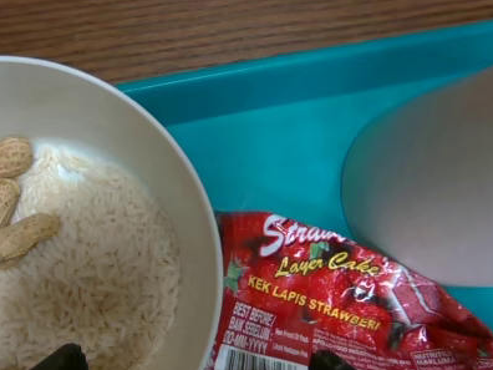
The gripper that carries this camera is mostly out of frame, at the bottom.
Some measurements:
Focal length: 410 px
[request] In this camera frame, is the teal tray at column 265, row 116 above or below where the gripper is pointing, i.e. should it move up or down? Return JSON.
[reply] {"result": "up"}
[request] gap between jaw tips and the red wrapper at column 318, row 294, in inches? Return JSON.
[reply] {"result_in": 2.6}
[request] Distance from the jaw tips to the teal tray at column 265, row 116 along the approach axis, in inches? Return JSON.
[reply] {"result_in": 3.7}
[request] hmm, the teal tray at column 265, row 116... left of my hand or right? Return JSON.
[reply] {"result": "right"}
